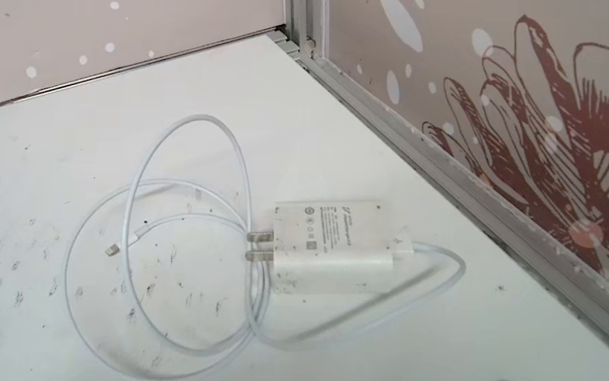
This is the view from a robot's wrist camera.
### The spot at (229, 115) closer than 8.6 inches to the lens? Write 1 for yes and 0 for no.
0

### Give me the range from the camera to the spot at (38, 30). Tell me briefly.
16.3 inches.

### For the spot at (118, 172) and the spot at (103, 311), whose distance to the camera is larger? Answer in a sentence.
The spot at (118, 172) is the farther one.

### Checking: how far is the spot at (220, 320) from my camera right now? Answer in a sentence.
The depth is 9.5 inches.

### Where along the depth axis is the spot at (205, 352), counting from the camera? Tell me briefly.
9.1 inches.

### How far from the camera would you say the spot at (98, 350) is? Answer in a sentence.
The camera is 9.0 inches from the spot at (98, 350).

